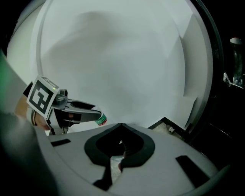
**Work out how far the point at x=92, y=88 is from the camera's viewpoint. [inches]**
11.2 inches

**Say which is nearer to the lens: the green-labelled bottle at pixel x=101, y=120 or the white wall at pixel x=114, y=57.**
The green-labelled bottle

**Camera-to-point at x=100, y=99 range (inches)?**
12.3 inches

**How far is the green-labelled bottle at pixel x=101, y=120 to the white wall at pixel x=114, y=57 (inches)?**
12.0 inches

